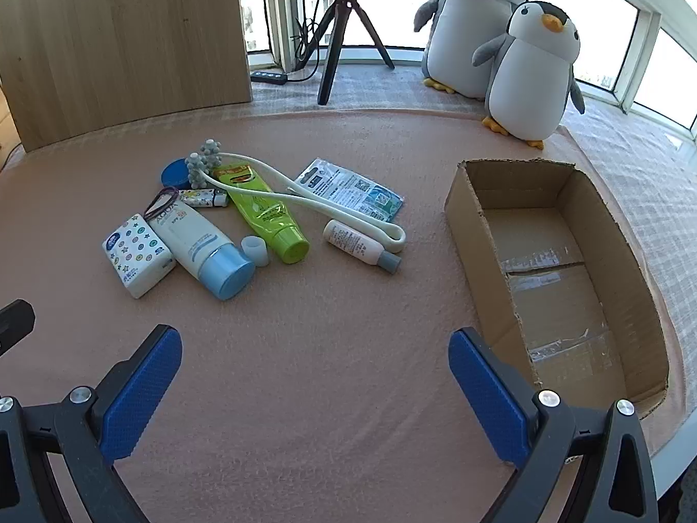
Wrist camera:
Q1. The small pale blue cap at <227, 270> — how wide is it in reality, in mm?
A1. About 42 millimeters.

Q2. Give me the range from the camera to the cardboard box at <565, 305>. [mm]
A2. Around 229 millimeters.

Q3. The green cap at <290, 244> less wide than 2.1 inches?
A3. Yes

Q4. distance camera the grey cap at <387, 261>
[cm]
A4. 26.2 centimeters or so.

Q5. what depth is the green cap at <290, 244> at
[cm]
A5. I'd say 26.4 centimeters.

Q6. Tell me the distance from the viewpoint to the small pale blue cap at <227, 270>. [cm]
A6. Its depth is about 24.8 centimeters.

